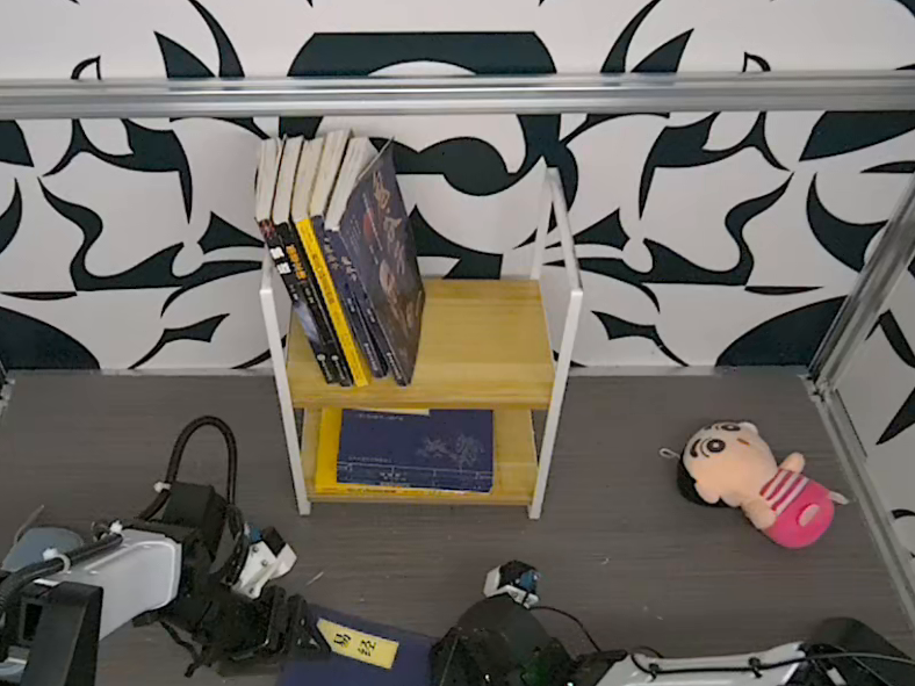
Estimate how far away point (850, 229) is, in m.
1.119
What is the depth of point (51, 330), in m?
1.226
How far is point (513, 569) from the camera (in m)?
0.881
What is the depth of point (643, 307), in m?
1.218
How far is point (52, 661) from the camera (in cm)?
51.2
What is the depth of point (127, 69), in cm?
95.4
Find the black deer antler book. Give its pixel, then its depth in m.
(318, 309), 0.860 m
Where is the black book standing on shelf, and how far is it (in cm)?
(273, 232), 79.8 cm
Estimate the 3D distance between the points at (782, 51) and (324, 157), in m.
0.512
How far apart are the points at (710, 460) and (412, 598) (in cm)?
39.4
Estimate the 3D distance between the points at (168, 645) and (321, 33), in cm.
64.0
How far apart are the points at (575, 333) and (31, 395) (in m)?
0.806
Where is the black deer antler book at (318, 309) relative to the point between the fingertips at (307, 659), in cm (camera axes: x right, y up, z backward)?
1.7, 35.8, 7.0
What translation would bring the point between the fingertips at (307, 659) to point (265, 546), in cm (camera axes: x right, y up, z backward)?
-4.3, 12.2, 1.3
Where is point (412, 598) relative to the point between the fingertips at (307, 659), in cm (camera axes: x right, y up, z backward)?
11.5, 5.3, -8.0
